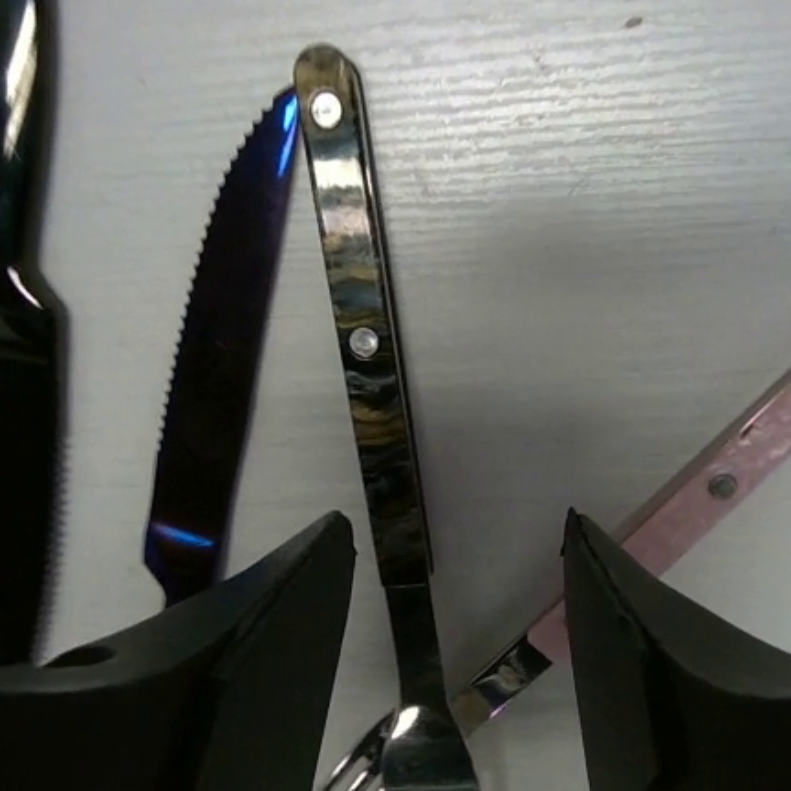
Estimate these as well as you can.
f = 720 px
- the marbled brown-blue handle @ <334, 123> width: 1.2 centimeters
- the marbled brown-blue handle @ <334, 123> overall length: 11.4 centimeters
